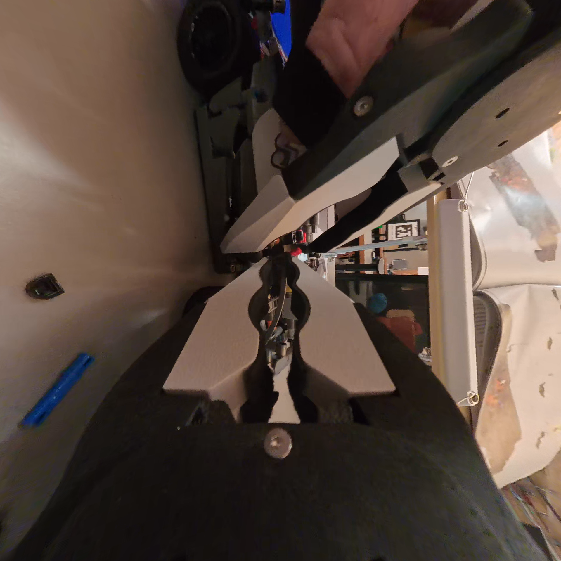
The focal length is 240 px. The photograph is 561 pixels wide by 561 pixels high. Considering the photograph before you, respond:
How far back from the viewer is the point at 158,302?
121mm

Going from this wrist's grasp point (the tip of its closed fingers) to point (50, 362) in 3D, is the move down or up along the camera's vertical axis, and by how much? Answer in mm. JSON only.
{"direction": "down", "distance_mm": 44}

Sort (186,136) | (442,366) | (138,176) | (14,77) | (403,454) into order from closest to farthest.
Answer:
(403,454)
(14,77)
(138,176)
(186,136)
(442,366)

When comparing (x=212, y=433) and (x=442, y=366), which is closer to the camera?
(x=212, y=433)

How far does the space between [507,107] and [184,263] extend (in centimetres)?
15.0

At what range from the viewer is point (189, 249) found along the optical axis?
0.141 metres

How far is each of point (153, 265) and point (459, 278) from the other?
27.1 cm

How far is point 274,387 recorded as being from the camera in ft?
0.782

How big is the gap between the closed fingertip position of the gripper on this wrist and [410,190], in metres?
0.083

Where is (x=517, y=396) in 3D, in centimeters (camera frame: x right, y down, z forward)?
(26.9, 13.2, 26.8)

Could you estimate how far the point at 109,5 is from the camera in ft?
0.337

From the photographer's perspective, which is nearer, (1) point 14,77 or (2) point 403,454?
(2) point 403,454

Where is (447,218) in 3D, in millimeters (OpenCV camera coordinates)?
(177, -65, 249)

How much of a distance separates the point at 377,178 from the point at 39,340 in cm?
14.1

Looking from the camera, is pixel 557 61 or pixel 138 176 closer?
pixel 557 61

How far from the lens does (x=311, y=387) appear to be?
0.072 metres

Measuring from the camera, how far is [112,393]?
62 millimetres

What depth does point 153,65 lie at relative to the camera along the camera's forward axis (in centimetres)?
12.2

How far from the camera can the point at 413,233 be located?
227.9 centimetres

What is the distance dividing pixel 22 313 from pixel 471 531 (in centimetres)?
12.5

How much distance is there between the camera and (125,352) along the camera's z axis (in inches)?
4.16

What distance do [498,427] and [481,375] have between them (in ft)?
0.241

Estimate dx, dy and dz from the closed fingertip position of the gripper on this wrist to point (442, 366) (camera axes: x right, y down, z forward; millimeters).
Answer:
(167, 104, 91)

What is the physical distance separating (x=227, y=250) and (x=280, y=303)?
4.5 cm

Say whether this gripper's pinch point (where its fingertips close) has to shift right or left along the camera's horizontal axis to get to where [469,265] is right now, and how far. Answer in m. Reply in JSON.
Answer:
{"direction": "right", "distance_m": 0.189}

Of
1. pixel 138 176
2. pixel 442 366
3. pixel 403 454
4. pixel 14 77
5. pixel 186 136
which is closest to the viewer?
pixel 403 454

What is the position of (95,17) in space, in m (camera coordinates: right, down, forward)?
(-0.077, -0.109, 0.098)
